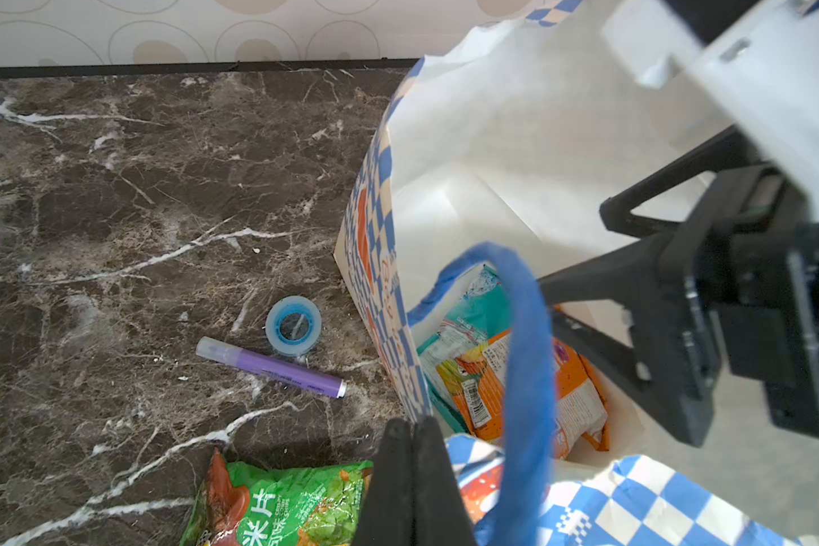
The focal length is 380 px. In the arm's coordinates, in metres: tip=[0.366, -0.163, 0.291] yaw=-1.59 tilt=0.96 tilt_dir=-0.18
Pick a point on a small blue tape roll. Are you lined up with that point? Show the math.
Small blue tape roll: at (299, 306)
Where the gripper would land if lowered vertically: (339, 431)
Error right in the picture ≈ -0.046 m
Error up in the picture ≈ 0.097 m
Picture right, in the arm's axes = (cos(yaw), sin(yaw)) = (cos(-1.59), sin(-1.59)) = (-0.019, -1.000)
Picture up, in the arm's axes = (-sin(yaw), cos(yaw)) = (1.000, -0.019)
Move = error right × picture right + error up × picture up = -0.046 × (-0.019, -1.000) + 0.097 × (1.000, -0.019) = (0.098, 0.044) m
Target = tip + move = (0.366, -0.163) + (0.098, 0.044) = (0.464, -0.119) m
Distance to move = √(0.098² + 0.044²) = 0.107 m
Lined up (within 0.02 m)? 0.107 ≥ 0.02, so no
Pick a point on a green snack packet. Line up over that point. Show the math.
Green snack packet: at (262, 516)
Where the gripper would land if lowered vertically: (339, 431)
Error right in the picture ≈ -0.053 m
Error up in the picture ≈ -0.051 m
Picture right, in the arm's axes = (cos(yaw), sin(yaw)) = (cos(-1.59), sin(-1.59)) = (-0.019, -1.000)
Picture up, in the arm's axes = (-sin(yaw), cos(yaw)) = (1.000, -0.019)
Move = error right × picture right + error up × picture up = -0.053 × (-0.019, -1.000) + (-0.051) × (1.000, -0.019) = (-0.050, 0.054) m
Target = tip + move = (0.366, -0.163) + (-0.050, 0.054) = (0.316, -0.109) m
Distance to move = √((-0.050)² + 0.054²) = 0.074 m
Already lined up (within 0.02 m)? 0.074 ≥ 0.02, so no
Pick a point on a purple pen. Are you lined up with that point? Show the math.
Purple pen: at (254, 363)
Where the gripper would land if lowered vertically: (339, 431)
Error right in the picture ≈ -0.079 m
Error up in the picture ≈ 0.049 m
Picture right, in the arm's axes = (cos(yaw), sin(yaw)) = (cos(-1.59), sin(-1.59)) = (-0.019, -1.000)
Picture up, in the arm's axes = (-sin(yaw), cos(yaw)) = (1.000, -0.019)
Move = error right × picture right + error up × picture up = -0.079 × (-0.019, -1.000) + 0.049 × (1.000, -0.019) = (0.051, 0.078) m
Target = tip + move = (0.366, -0.163) + (0.051, 0.078) = (0.417, -0.085) m
Distance to move = √(0.051² + 0.078²) = 0.093 m
Lined up (within 0.02 m)? 0.093 ≥ 0.02, so no
